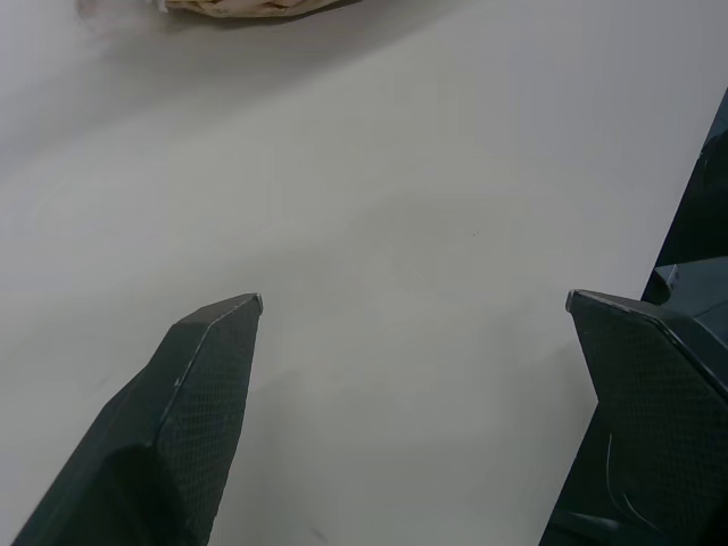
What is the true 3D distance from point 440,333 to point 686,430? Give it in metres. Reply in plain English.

The Euclidean distance from point 440,333 to point 686,430 measures 0.064 metres.

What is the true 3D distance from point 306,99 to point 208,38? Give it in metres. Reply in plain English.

The Euclidean distance from point 306,99 to point 208,38 measures 0.080 metres.

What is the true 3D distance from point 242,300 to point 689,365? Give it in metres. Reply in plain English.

The Euclidean distance from point 242,300 to point 689,365 measures 0.077 metres.

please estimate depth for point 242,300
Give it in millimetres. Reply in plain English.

Point 242,300 lies at roughly 92 millimetres from the camera.

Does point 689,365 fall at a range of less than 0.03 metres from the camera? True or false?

false

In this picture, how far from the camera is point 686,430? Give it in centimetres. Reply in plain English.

Point 686,430 lies at roughly 6.4 centimetres from the camera.

